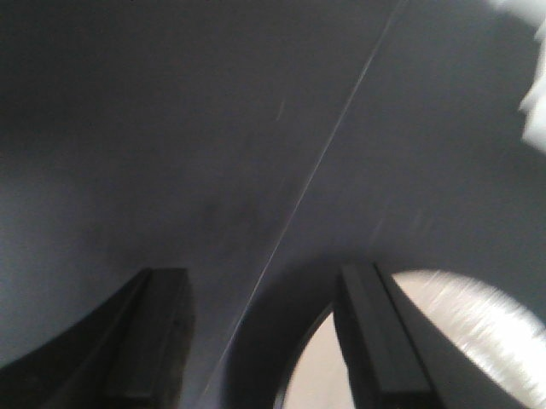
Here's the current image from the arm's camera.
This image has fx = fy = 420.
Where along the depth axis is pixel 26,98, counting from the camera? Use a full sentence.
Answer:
Relative to the camera, pixel 26,98 sits at a depth of 306 millimetres.
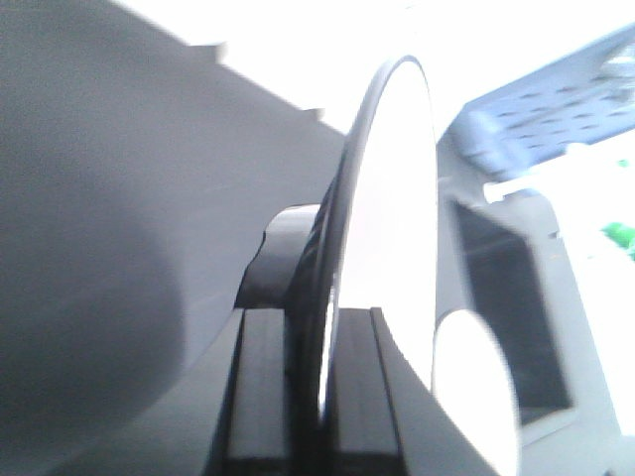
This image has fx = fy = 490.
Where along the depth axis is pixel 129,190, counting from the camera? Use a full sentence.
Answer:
Relative to the camera, pixel 129,190 sits at a depth of 276 millimetres.
